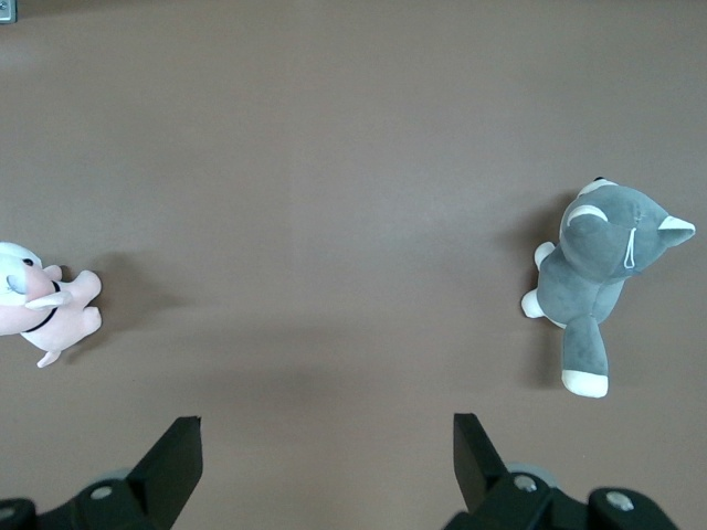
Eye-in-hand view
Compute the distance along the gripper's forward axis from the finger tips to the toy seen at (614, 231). Estimated 322 mm.
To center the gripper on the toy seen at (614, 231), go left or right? right
